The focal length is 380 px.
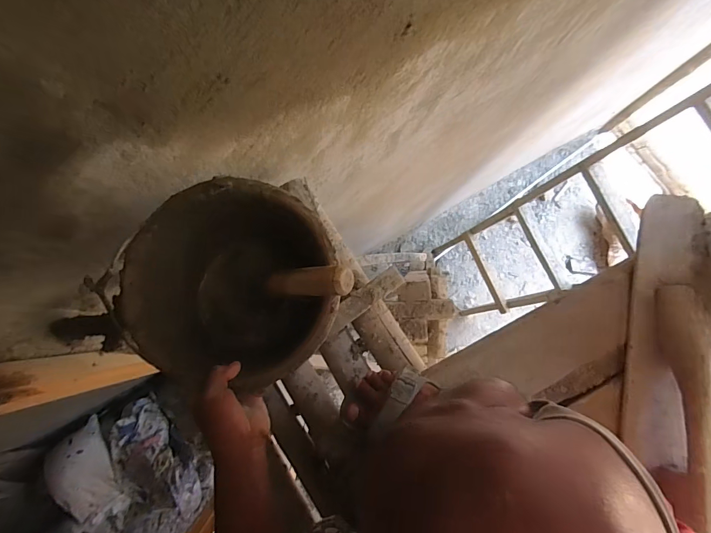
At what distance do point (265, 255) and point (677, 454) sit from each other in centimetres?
66.6

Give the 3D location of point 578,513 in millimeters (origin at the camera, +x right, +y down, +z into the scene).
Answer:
(82, 92, 141)

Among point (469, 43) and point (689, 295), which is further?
point (469, 43)

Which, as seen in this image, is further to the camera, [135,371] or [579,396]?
[135,371]

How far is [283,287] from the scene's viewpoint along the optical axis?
449mm

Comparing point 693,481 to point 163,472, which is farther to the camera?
point 163,472

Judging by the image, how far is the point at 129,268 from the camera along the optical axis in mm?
457

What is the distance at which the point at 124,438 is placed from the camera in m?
2.383

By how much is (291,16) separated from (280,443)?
2.013 feet

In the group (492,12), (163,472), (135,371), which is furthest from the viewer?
(163,472)

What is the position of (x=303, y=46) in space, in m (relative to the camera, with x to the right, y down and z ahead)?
(-0.062, -0.259, 0.447)

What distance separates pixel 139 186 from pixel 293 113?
242 mm

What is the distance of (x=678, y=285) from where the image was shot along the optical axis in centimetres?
55.2

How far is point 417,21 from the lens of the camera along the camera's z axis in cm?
52.6

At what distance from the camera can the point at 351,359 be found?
0.641 metres

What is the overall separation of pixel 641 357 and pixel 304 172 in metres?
0.649

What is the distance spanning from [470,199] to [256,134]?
244.2 cm

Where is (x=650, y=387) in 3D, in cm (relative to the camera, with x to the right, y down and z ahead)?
(42.5, 17.4, 54.8)

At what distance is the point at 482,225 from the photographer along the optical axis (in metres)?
2.216

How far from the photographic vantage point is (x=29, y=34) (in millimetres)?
282

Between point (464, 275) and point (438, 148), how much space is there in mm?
1729

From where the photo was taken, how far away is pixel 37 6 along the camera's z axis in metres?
0.269

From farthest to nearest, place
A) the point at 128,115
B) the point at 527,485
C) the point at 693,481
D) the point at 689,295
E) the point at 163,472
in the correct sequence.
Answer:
the point at 163,472, the point at 689,295, the point at 693,481, the point at 128,115, the point at 527,485
